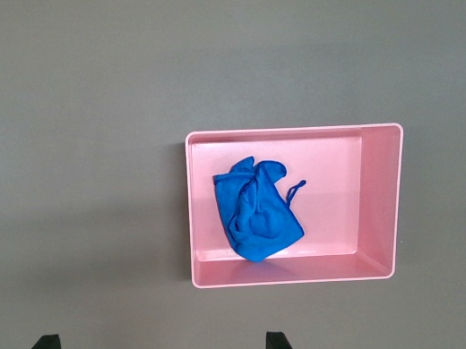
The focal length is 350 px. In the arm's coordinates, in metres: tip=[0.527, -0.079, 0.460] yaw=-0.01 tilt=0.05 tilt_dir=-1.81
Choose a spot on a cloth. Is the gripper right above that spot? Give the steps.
Cloth: at (256, 212)
Spot straight below the gripper: (180, 205)
Offset right in the image ≈ 0.129 m
Offset up in the image ≈ -0.010 m
Image right, in the arm's axes = (cos(yaw), sin(yaw)) = (cos(-0.01), sin(-0.01)) = (1.000, -0.010)
Image up, in the arm's axes = (-sin(yaw), cos(yaw)) = (0.010, 1.000)
Move = offset right * image right + offset up * image up = 0.129 * (1.000, -0.010) + (-0.010) * (0.010, 1.000) = (0.129, -0.011) m
New position = tip + move = (0.527, -0.079) + (0.129, -0.011) = (0.656, -0.090) m
Distance to move = sqrt(0.129^2 + (-0.011)^2) = 0.129 m
Lined up (within 0.02 m)? 0.129 >= 0.02, so no
